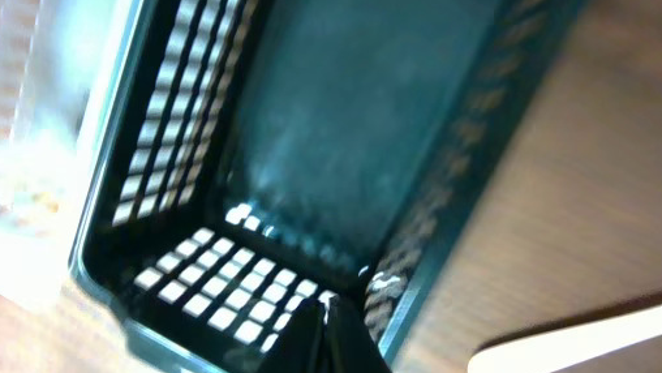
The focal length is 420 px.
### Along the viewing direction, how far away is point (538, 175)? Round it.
21 cm

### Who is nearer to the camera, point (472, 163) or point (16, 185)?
point (472, 163)

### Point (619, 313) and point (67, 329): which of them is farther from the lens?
point (67, 329)

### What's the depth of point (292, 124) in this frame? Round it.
22 cm

